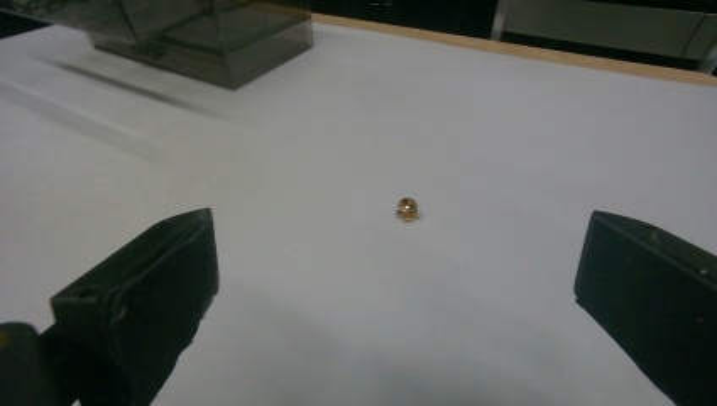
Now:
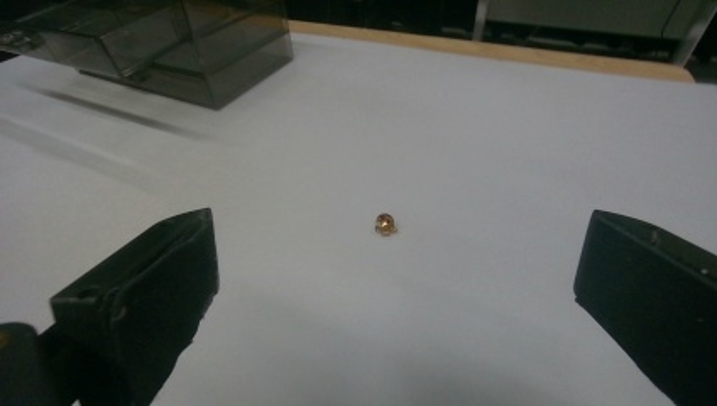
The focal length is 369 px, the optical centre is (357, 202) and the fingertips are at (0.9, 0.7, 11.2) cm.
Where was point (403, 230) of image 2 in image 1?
[425, 217]
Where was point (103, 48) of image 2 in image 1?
[123, 11]
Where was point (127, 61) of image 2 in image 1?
[145, 29]
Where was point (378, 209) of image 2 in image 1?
[399, 194]
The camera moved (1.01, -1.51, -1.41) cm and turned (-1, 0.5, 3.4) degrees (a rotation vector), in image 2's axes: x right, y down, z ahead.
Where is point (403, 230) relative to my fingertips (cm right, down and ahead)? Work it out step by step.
Match in image 1: (425, 217)
Lens distortion: small
Without the rotation = (425, 217) rotated by (1, -0.5, -3.4) degrees = (422, 207)
Parallax in y = 207 - 230 = -23 px
Pixels from centre = 207 - 202 = 5 px
Depth = (focal length * move down - pixels from centre * move ahead) / parallax = (369 * (-1.51) - 5 * (-1.41)) / (-23) = (-557.19 - (-7.05)) / (-23) = -550.14 / (-23) = 23.9 cm
Right of the camera = (x - centre x) * depth / focal length = (403 - 357) * 23.9 / 369 = 3.0 cm
Down from the camera = (y - centre y) * depth / focal length = (230 - 202) * 23.9 / 369 = 1.8 cm
From the fingertips = (right, down, depth) - fingertips = (3.0, 1.8, 23.9) - (0.9, 0.7, 11.2) = (2.1, 1.1, 12.7) cm
Between the fingers? no
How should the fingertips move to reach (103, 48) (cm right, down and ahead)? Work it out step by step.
Match in image 1: (123, 11)
Lens distortion: small
Without the rotation = (123, 11) rotated by (1, -0.5, -3.4) degrees = (105, 16)
Parallax in y = 16 - 48 = -32 px
Pixels from centre = 16 - 202 = -186 px
Depth = (focal length * move down - pixels from centre * move ahead) / parallax = (369 * (-1.51) - (-186) * (-1.41)) / (-32) = (-557.19 - 262.26) / (-32) = -819.45 / (-32) = 25.6 cm
Right of the camera ~ -17.8 cm
Down from the camera ~ -10.8 cm
From the fingertips = (right, down, depth) - fingertips = (-17.8, -10.8, 25.6) - (0.9, 0.7, 11.2) = (-18.7, -11.5, 14.4) cm
Between the fingers? no
